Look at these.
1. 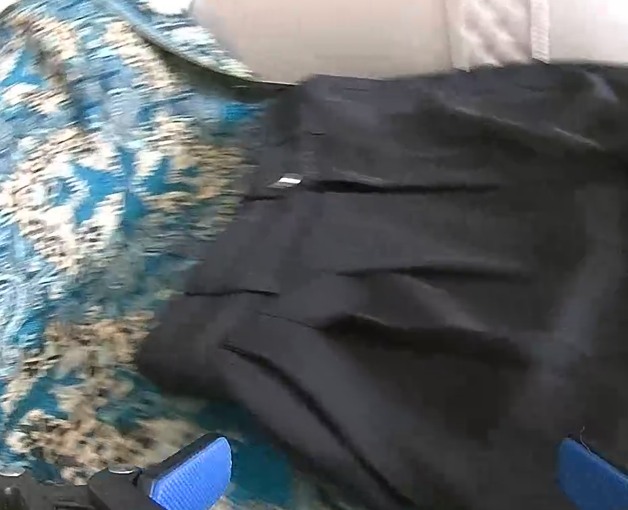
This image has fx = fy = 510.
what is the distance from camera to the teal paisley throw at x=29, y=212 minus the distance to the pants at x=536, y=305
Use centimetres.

13.9

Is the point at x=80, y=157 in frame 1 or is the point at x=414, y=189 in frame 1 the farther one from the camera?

point at x=80, y=157 in frame 1

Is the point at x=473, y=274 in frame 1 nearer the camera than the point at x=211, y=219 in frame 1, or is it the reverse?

point at x=473, y=274 in frame 1

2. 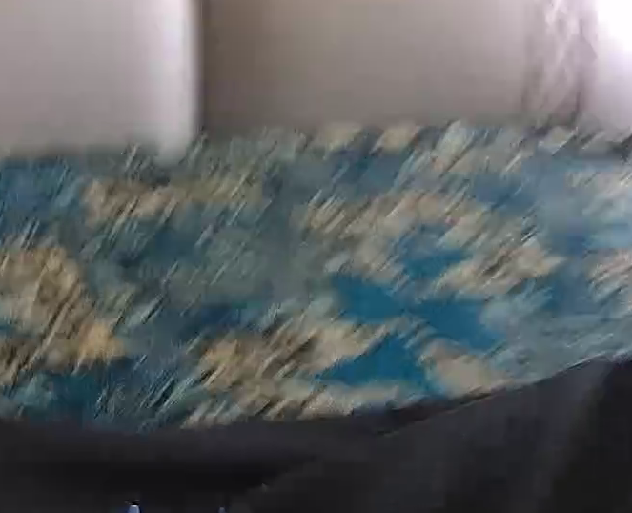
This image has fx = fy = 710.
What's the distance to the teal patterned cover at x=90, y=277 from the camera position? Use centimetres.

31.1

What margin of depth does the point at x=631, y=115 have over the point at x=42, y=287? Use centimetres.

38.6

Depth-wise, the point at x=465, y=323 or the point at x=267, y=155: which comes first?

point at x=465, y=323

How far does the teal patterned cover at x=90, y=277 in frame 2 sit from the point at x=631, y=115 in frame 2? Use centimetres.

59.7

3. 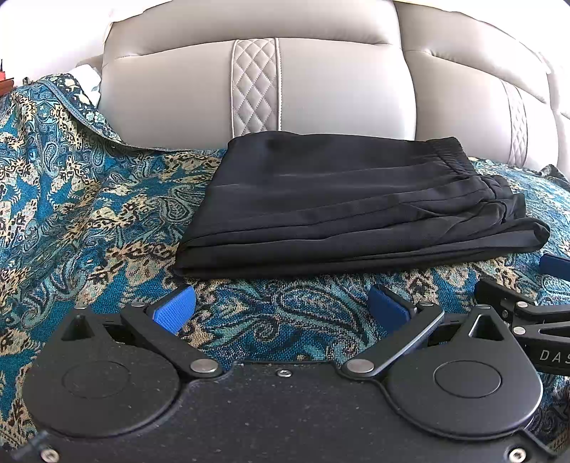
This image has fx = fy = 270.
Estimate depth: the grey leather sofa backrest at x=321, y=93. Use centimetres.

43.5

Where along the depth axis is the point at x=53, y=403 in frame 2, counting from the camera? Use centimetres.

24.0

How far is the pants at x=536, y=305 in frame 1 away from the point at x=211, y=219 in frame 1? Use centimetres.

24.0

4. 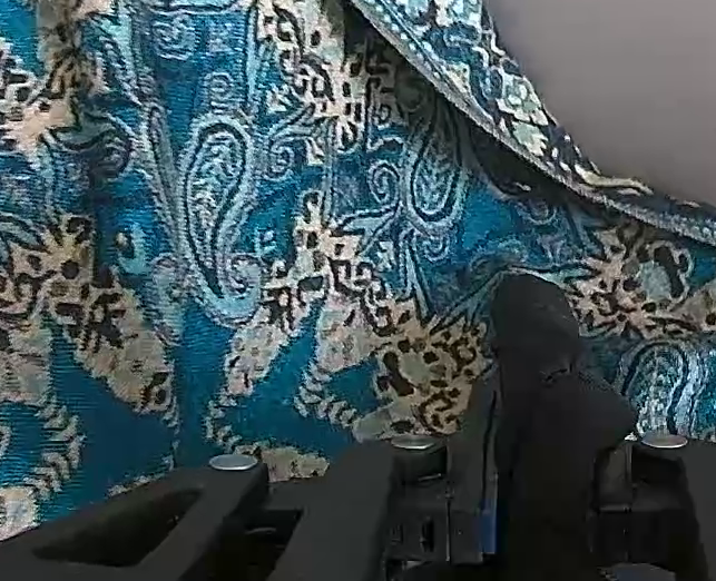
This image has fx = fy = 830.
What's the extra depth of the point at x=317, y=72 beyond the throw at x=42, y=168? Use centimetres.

6.0

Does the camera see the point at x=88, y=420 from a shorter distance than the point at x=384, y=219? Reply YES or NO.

YES.

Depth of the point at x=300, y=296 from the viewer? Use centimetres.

31.2

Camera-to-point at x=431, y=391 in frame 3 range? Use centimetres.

4.3

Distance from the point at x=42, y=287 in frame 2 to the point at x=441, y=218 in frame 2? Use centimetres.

22.3

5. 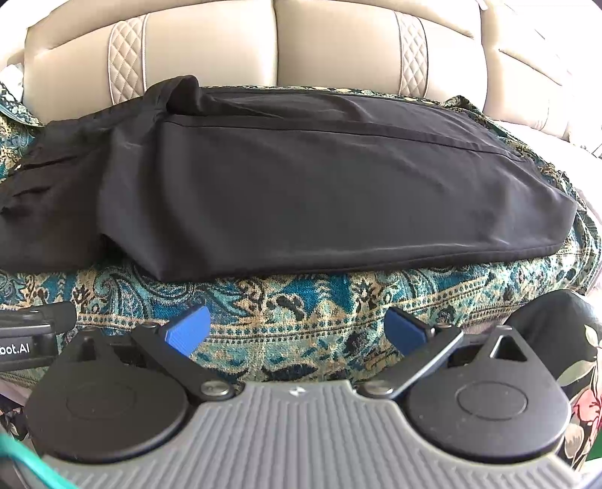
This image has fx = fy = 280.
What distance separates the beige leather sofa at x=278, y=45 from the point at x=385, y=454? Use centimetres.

67.2

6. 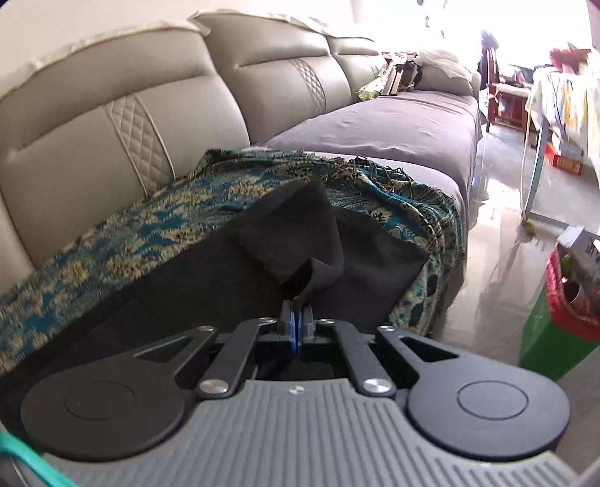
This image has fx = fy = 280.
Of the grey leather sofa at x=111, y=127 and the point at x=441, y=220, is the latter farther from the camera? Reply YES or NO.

NO.

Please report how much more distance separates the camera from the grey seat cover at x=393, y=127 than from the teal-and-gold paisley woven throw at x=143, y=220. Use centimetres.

28.8

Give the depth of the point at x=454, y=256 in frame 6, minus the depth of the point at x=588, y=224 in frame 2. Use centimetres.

-10.9

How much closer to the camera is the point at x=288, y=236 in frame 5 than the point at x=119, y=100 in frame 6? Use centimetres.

25.8

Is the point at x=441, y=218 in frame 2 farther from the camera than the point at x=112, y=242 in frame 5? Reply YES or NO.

YES.

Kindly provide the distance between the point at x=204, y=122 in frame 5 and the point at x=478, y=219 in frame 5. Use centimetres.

34.7

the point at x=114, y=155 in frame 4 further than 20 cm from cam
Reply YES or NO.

YES.

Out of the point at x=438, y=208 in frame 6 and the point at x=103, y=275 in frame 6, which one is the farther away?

point at x=438, y=208 in frame 6

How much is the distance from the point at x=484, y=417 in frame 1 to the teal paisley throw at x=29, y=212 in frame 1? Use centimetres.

33.0

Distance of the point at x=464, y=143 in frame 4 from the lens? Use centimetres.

36.1

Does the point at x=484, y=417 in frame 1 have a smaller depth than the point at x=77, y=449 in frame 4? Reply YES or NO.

YES.

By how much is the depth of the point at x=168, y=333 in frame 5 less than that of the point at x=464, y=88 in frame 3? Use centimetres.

36.2

